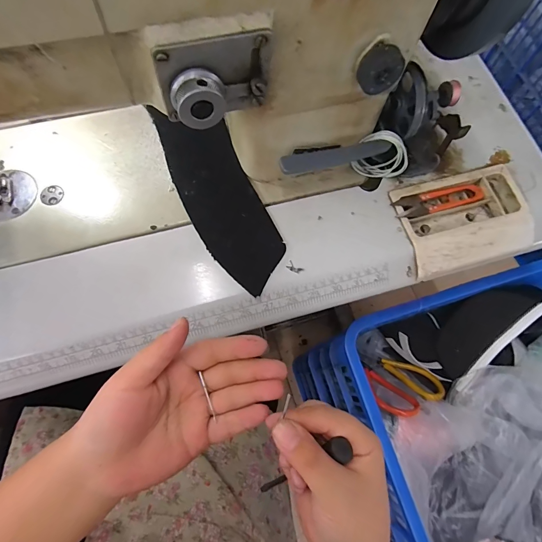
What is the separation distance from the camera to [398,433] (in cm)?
47.4

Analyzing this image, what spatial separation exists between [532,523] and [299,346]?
2.057ft

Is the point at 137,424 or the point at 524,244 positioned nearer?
the point at 137,424

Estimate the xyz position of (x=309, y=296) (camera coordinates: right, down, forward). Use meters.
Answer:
(0.041, 0.028, 0.350)

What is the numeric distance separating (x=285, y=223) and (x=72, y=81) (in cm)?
21.9

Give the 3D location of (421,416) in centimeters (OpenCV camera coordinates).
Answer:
(22.0, 21.5, 48.7)

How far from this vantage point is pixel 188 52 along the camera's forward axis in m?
0.218

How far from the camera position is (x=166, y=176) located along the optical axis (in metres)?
0.370

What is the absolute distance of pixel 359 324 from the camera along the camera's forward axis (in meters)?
0.469

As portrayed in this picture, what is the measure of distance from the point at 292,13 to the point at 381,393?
1.652ft

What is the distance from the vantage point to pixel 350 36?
0.250 meters

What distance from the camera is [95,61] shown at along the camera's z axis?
219 millimetres

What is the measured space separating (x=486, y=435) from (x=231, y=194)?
0.536 meters

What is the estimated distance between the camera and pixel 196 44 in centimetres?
21.5

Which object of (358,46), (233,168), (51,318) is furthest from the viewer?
(233,168)

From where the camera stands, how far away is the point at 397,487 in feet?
1.382

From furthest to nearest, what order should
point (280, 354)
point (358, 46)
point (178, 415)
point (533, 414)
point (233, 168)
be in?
point (280, 354), point (533, 414), point (233, 168), point (358, 46), point (178, 415)

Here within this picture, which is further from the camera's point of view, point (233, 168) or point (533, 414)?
point (533, 414)

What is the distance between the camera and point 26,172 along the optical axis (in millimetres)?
360

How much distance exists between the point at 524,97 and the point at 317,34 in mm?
1173

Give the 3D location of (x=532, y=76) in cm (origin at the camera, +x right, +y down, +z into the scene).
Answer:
(77.3, -57.3, 102.3)

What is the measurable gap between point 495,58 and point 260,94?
124.9 cm

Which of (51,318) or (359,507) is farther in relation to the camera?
(51,318)
